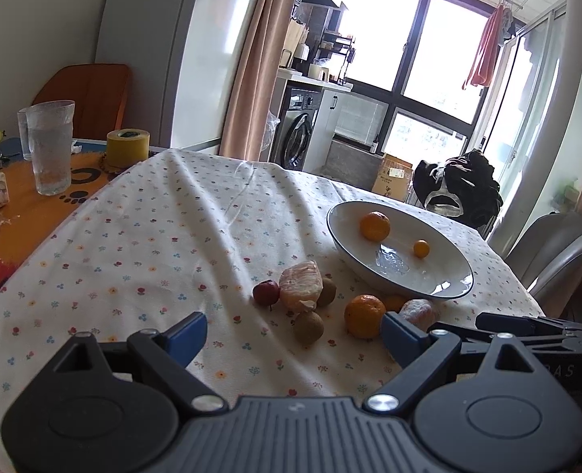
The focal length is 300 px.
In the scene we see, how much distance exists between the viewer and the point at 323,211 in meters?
0.456

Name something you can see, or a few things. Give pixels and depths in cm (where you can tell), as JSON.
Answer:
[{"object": "sunlit window", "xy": [419, 36]}, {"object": "flower-print tablecloth", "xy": [158, 234], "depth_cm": 30.3}]

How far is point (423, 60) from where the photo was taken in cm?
219.4

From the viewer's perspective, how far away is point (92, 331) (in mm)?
183

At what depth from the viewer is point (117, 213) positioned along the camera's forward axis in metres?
0.311

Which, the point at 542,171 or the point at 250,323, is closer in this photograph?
the point at 250,323

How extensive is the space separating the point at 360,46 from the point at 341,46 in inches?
8.54

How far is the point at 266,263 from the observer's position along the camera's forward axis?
1.027ft

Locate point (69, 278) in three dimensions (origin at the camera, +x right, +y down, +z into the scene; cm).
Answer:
(-19.8, 3.6, 21.2)

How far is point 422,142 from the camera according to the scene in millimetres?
2574

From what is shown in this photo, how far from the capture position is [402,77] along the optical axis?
2.349m

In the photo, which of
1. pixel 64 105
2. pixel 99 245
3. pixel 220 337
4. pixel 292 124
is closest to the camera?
pixel 220 337

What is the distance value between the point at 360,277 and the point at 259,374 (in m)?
0.161

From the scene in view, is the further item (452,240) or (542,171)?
(542,171)

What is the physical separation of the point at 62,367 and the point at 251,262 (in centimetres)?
24.7

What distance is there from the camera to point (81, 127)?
807mm

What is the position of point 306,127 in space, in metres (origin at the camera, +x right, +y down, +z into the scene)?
(0.103, -0.749, 1.966)

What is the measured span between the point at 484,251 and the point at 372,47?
2664 mm
